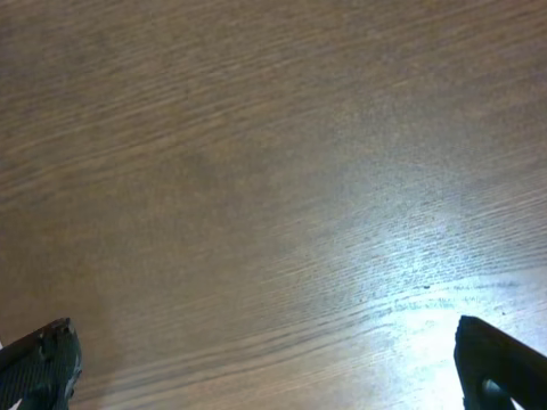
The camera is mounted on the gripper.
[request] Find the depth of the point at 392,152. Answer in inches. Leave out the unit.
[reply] 9.5
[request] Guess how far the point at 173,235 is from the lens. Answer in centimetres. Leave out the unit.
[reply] 24.0
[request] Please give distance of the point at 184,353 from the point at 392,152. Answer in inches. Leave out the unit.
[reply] 7.9
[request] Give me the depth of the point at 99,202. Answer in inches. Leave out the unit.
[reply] 9.0
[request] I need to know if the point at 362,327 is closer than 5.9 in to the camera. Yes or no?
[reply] no
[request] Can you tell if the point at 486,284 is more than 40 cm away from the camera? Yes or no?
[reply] no
